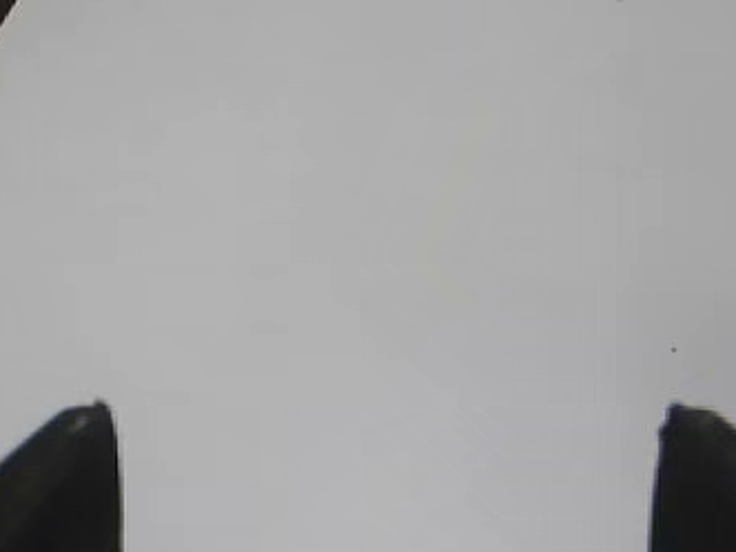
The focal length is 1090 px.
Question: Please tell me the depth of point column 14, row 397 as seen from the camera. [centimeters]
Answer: I'd estimate 40.0 centimetres.

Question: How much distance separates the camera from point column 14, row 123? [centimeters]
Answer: Roughly 48.8 centimetres from the viewpoint.

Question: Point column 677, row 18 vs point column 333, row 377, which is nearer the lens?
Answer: Point column 333, row 377 is the nearer one.

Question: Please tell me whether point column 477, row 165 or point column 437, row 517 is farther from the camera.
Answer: Point column 477, row 165 is farther.

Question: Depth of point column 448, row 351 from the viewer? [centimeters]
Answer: 41.2 centimetres, roughly.

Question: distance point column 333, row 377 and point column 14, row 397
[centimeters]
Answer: About 11.6 centimetres, straight-line.

